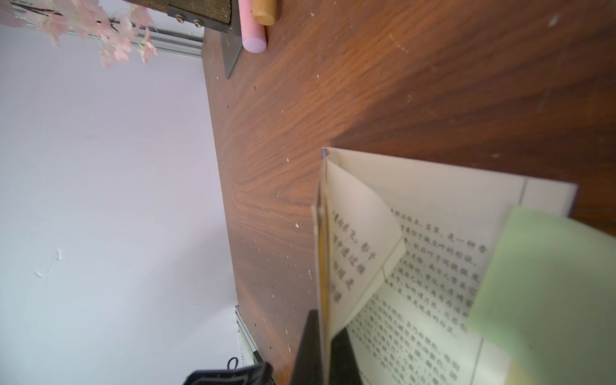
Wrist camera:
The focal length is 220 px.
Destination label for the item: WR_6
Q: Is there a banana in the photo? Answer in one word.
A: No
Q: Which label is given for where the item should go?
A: WR_6
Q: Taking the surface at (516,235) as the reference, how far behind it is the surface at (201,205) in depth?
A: Just about 55 cm.
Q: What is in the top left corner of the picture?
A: Pink flowers
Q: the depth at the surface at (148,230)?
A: It's about 56 cm away.
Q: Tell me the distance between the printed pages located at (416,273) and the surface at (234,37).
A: About 38 cm, straight-line.
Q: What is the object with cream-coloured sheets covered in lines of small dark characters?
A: It is an open book with printed text.
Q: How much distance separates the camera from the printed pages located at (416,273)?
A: Around 11 cm.
